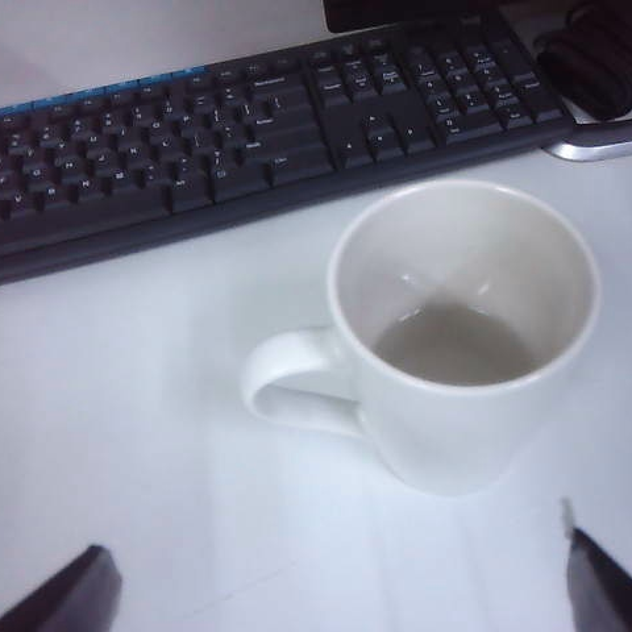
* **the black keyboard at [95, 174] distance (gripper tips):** 13.1 in
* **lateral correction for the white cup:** right
